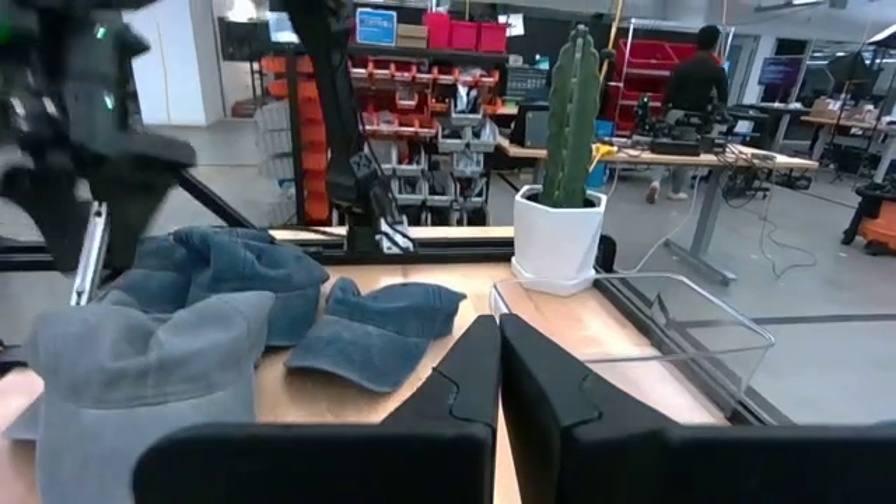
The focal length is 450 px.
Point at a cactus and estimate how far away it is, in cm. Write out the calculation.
Location: (577, 81)
Edges: (560, 208), (583, 26)
Apparent span = √((583 − 560)² + (208 − 26)²) = 183 px
Physical span ≈ 24.4 cm
Depth = focal length × physical span ÷ apparent span = 450 × 24.4 ÷ 183 = 60.0 cm
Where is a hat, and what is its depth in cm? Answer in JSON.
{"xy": [366, 343], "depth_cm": 48.8}
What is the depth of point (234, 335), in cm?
38.7
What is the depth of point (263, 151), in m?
2.705
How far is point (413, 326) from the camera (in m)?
0.529
